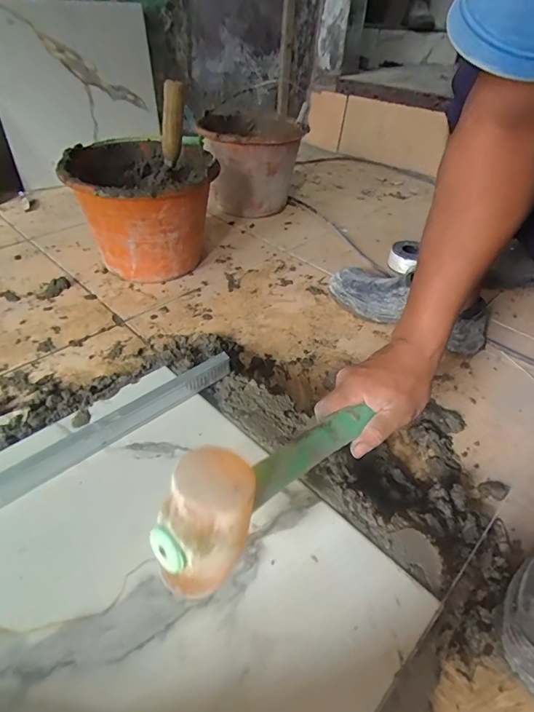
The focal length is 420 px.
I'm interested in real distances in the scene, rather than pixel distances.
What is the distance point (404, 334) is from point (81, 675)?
383mm

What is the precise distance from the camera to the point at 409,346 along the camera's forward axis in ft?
1.302

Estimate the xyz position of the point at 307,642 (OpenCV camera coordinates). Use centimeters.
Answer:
(3.1, 21.9, 31.9)

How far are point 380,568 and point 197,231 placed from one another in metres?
0.659

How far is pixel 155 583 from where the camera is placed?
34.4 cm

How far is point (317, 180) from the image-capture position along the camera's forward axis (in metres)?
1.307

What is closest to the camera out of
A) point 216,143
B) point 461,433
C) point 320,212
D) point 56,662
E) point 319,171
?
point 56,662

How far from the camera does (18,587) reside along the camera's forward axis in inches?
13.31

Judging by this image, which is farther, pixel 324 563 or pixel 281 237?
pixel 281 237

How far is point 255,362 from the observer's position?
2.123 feet

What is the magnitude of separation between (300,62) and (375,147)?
1.254 feet

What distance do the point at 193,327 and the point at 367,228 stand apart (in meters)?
0.572

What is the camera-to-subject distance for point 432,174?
4.269ft

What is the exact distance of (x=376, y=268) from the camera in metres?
0.905

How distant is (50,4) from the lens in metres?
0.977

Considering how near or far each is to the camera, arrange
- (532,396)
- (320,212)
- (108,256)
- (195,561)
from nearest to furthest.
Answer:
(195,561)
(532,396)
(108,256)
(320,212)

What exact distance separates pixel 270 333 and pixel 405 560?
0.419 metres

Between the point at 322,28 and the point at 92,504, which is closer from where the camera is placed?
the point at 92,504

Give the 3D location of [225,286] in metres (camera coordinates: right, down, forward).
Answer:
(-0.080, -0.135, 0.811)

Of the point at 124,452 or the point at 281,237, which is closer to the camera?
the point at 124,452

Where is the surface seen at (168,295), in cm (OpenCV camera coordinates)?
(-18.3, -11.2, 77.7)

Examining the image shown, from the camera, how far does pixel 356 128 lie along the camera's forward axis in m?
1.478

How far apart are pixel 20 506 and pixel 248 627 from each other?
9.26 inches
